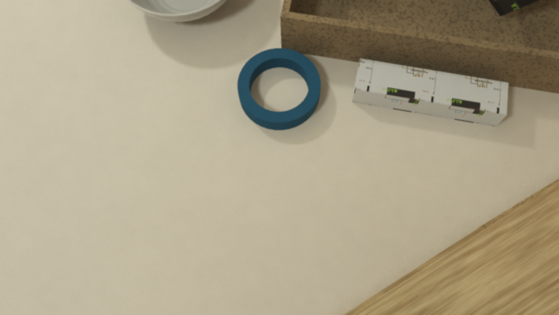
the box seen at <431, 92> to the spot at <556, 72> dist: 151 mm
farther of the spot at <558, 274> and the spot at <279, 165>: the spot at <279, 165>
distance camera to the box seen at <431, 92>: 612 mm
